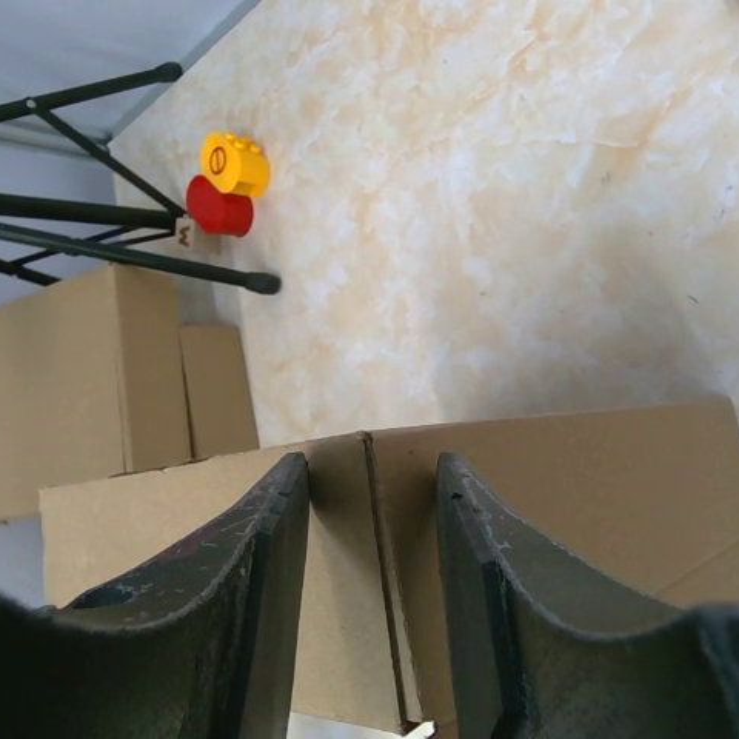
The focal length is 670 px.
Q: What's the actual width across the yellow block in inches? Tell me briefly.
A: roughly 2.4 inches
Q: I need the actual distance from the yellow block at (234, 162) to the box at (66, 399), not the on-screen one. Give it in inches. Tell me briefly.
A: 9.2 inches
